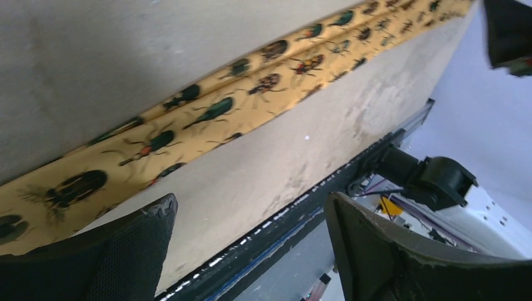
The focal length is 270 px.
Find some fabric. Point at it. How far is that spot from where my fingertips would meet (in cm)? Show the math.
Where the fingertips would meet: pixel (255, 198), depth ≈ 14.8 cm
Fabric: pixel (56, 199), depth ≈ 10.8 cm
Ahead = object depth − fingertip depth = 10.8 − 14.8 = -4.0 cm
Right of the fingertips ≈ -7.9 cm
Down from the fingertips ≈ -0.6 cm
Total distance = √(ahead² + right² + down²) = √((-4.0)² + (-7.9)² + (-0.6)²) = 8.9 cm
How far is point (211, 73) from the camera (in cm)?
14.2
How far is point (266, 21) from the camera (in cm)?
15.1
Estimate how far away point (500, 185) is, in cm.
65.0
